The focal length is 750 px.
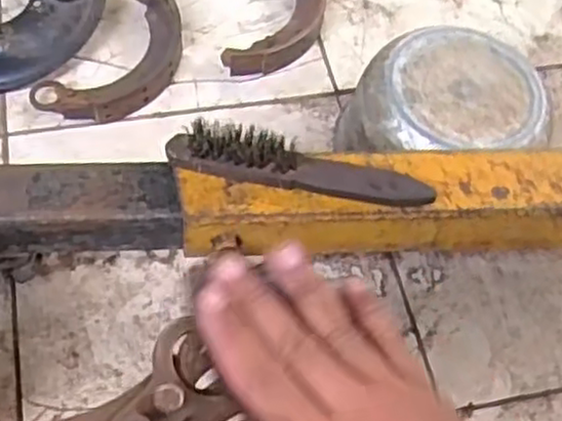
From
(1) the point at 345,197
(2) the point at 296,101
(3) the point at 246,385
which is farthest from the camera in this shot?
(2) the point at 296,101

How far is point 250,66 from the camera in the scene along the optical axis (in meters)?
0.905

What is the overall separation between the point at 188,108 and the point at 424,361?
1.309 ft

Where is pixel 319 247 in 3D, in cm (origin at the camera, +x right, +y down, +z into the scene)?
(3.4, 3.3, 67.7)

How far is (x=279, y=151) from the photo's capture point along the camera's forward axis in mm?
637

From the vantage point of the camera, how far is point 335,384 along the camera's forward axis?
0.990 feet

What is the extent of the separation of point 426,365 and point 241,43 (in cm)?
45.3

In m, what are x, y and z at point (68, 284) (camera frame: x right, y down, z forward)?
(-0.221, 0.077, 0.766)

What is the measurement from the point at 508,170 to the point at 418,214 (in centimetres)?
9.8

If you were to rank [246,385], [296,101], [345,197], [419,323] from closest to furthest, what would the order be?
1. [246,385]
2. [345,197]
3. [419,323]
4. [296,101]

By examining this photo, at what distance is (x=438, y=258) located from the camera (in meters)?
0.834

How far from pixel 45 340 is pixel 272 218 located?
274mm

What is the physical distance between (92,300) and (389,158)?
330mm

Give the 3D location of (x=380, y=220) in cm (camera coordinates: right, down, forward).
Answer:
(8.8, 0.9, 66.5)

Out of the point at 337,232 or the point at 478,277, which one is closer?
the point at 337,232

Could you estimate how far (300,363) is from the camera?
305 mm

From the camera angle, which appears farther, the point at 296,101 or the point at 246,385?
the point at 296,101

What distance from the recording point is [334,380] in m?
0.303

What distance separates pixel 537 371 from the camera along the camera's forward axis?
0.782 meters

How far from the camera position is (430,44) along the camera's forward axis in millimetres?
810

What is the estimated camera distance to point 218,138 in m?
0.632

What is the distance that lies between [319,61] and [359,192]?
33.8 centimetres

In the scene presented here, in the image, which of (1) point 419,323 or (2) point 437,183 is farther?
(1) point 419,323
